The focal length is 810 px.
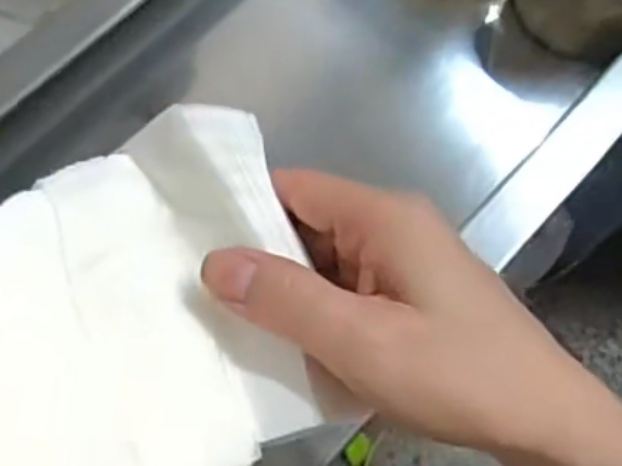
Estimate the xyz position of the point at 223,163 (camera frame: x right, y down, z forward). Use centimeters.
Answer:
(-2.9, -2.4, 27.5)

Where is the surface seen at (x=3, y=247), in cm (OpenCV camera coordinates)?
(-9.8, 0.4, 26.3)

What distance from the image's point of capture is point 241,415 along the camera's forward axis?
0.276 meters

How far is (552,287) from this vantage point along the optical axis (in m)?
1.421

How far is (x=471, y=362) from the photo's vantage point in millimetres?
252

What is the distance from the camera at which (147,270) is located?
0.925 feet

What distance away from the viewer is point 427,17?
616mm

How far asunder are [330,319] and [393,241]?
0.032 meters

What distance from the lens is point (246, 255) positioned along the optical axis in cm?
27.1

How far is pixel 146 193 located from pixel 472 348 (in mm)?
127

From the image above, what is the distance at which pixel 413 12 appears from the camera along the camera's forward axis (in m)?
0.622

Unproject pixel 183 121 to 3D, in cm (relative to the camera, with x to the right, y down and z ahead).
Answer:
(-4.3, -3.8, 27.1)

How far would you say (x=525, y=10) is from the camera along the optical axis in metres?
0.534

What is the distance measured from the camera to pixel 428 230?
266 mm
